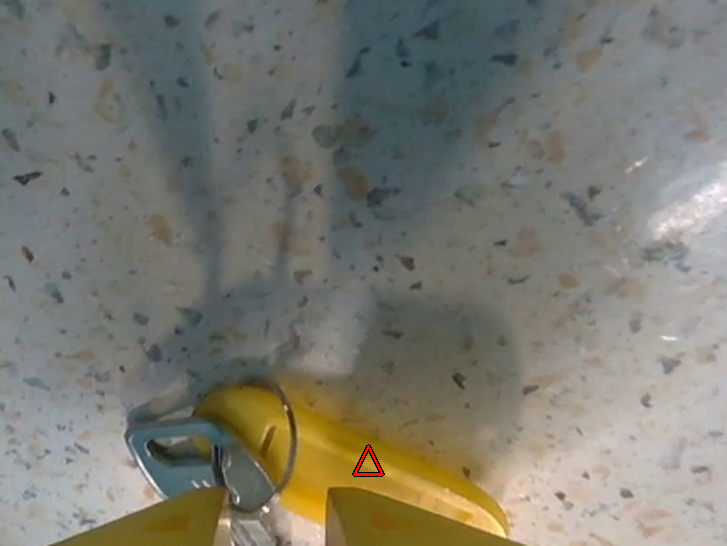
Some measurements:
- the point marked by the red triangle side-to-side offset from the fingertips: 13 mm right
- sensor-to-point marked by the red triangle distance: 96 mm
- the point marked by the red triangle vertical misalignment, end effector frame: 6 mm up
